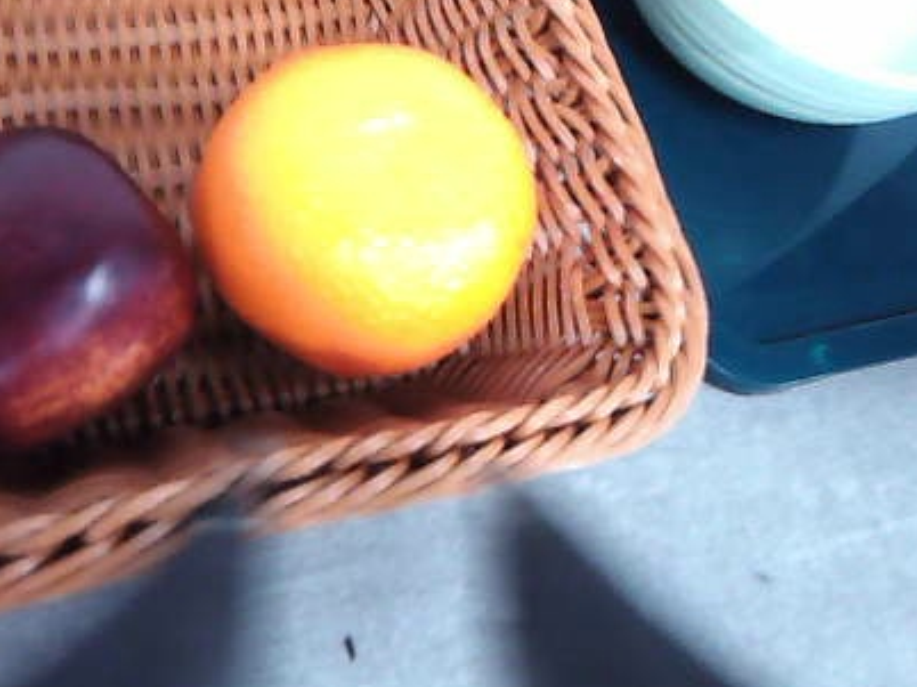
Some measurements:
[request] What's the actual width across the bright orange fruit at (366,183) (cm)? Format: JSON
[reply] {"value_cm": 7.3}
